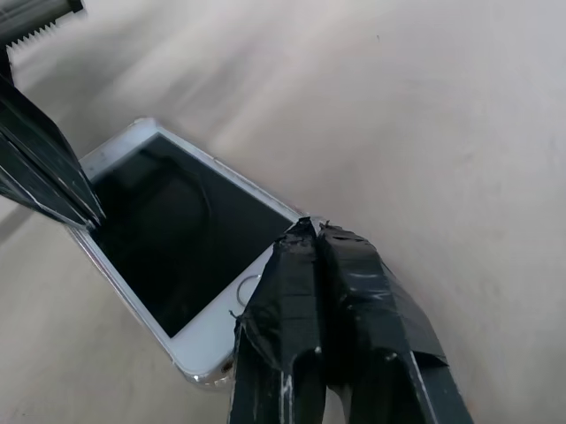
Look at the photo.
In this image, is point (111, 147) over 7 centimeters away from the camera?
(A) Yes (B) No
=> A
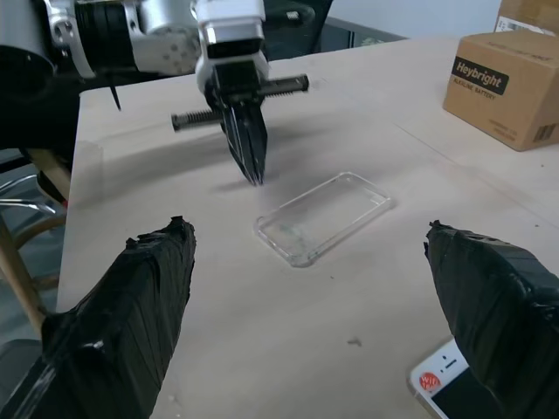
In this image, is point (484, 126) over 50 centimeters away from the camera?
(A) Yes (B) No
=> B
